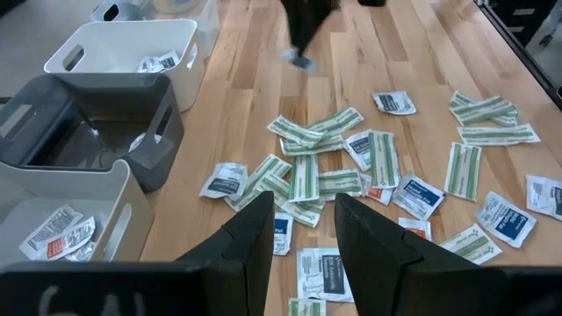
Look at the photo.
> In terms of horizontal position, does the gripper sit left of the green-and-white strip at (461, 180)? Write 1 for yes and 0 for no.
1
> Are the fingertips left or right of the white packet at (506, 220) from this viewpoint?
left
> Would a 0.37 m advance along the gripper axis move the fingertips beyond the level of the green-and-white strip? Write 1 for yes and 0 for no.
1
> moving the gripper 0.07 m forward: do the fingertips end up past the white packet? Write 1 for yes and 0 for no.
0
